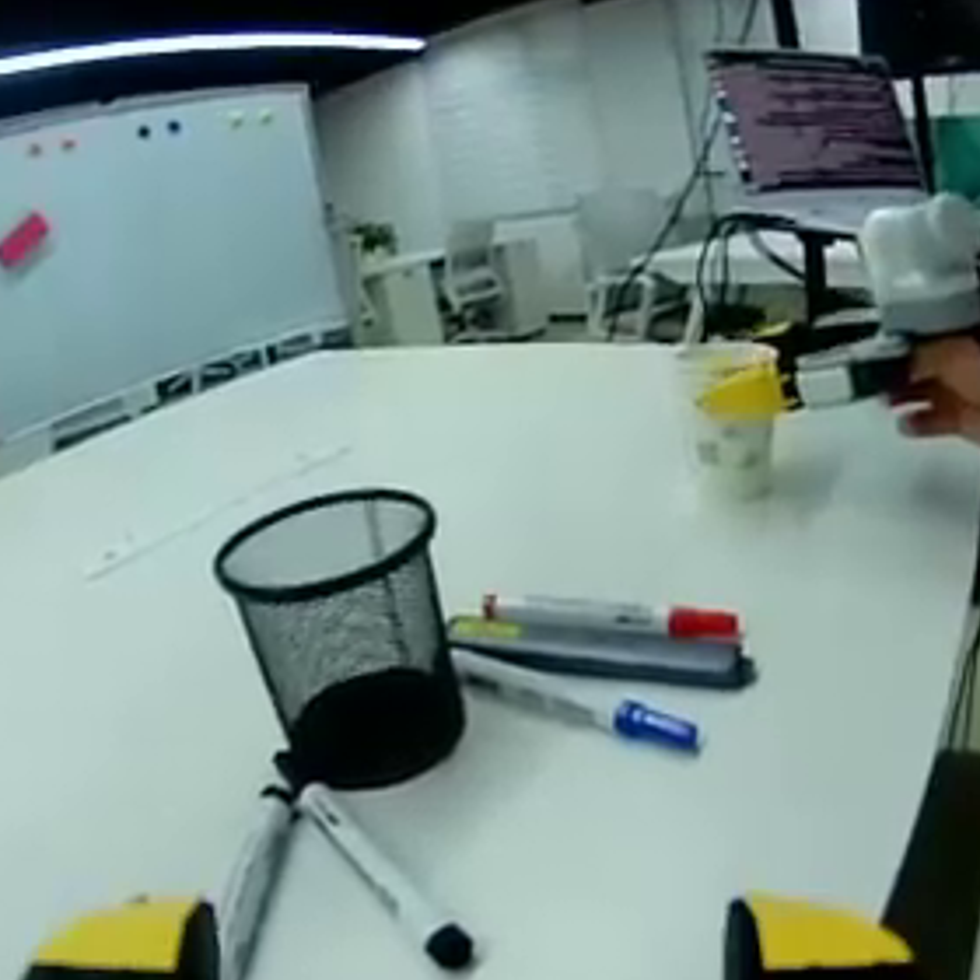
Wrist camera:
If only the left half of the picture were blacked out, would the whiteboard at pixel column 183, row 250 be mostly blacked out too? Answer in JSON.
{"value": "yes"}
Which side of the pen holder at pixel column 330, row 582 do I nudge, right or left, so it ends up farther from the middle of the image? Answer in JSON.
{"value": "right"}
